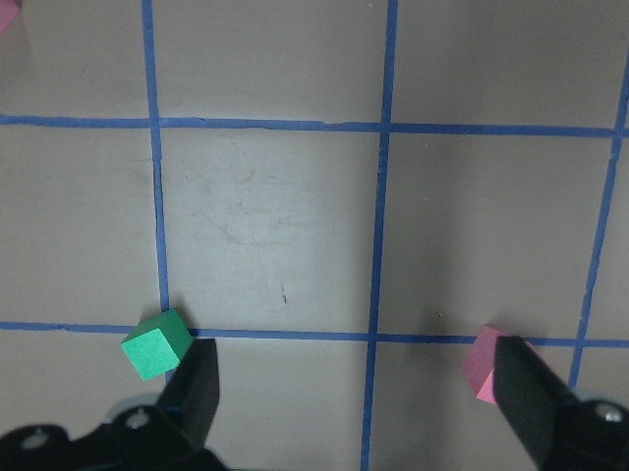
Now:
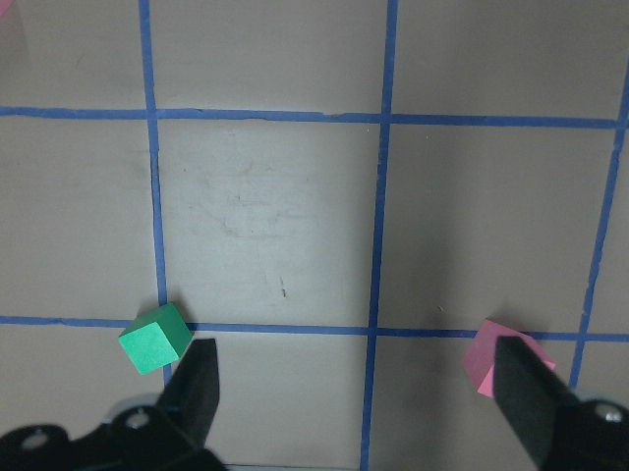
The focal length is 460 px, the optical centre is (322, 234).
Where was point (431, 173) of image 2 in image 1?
[431, 181]
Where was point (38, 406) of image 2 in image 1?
[41, 411]
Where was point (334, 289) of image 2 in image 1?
[335, 296]
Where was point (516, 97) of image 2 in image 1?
[514, 106]
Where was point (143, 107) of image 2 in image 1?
[147, 116]
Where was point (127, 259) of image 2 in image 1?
[129, 266]
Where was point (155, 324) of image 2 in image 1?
[157, 330]
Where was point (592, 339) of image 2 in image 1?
[590, 345]
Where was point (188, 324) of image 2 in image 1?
[190, 330]
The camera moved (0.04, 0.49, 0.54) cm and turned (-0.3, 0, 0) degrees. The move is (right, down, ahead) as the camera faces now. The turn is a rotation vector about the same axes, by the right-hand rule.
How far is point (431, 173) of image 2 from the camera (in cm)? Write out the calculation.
In image 1: (431, 181)
Lens distortion: small
With the camera's turn undone = (431, 181) rotated by (0.3, 0, 0) degrees = (431, 179)
Parallax in y = 179 − 173 = 6 px, too small to triangulate
Depth by eye ≈ 47.9 cm
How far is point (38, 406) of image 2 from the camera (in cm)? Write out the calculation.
In image 1: (41, 411)
Lens distortion: small
With the camera's turn undone = (41, 411) rotated by (0.3, 0, 0) degrees = (42, 408)
Parallax in x = 42 − 38 = 4 px, too small to triangulate
Depth by eye ≈ 55.7 cm
